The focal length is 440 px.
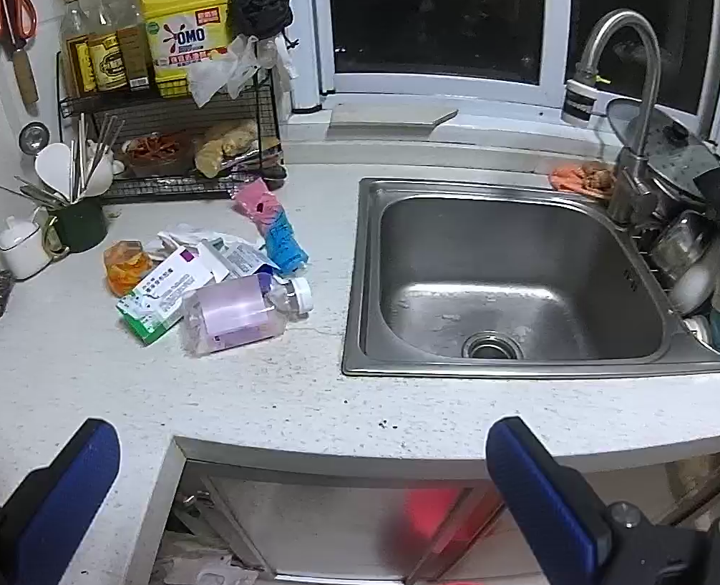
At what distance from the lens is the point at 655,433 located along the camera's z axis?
32.7 centimetres

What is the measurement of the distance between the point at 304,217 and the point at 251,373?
27.3 cm

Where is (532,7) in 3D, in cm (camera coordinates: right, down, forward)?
(32.2, -49.3, 60.1)

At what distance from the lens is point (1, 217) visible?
48.4 centimetres

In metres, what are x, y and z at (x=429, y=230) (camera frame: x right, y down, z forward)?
(0.111, -0.097, 0.680)

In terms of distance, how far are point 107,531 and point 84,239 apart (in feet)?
1.47

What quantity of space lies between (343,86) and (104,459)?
2.467ft

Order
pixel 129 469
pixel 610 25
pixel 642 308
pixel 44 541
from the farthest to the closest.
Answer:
1. pixel 642 308
2. pixel 610 25
3. pixel 129 469
4. pixel 44 541

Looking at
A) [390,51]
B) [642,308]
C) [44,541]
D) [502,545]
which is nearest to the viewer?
[44,541]

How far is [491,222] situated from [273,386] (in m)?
0.45

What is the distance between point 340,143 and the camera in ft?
2.30

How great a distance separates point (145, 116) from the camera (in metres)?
0.64

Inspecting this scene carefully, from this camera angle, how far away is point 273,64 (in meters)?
0.54

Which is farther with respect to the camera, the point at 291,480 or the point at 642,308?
the point at 642,308

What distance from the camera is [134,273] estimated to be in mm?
461

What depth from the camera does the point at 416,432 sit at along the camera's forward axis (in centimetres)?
34.8

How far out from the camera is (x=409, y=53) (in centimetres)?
67.7

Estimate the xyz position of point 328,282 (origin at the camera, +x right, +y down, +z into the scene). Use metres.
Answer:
(-0.035, -0.012, 0.491)

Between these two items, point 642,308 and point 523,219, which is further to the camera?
point 523,219

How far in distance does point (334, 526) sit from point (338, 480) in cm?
21.2

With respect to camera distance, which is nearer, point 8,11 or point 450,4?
point 8,11

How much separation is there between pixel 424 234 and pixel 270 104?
0.33 metres

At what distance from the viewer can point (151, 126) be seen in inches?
25.84
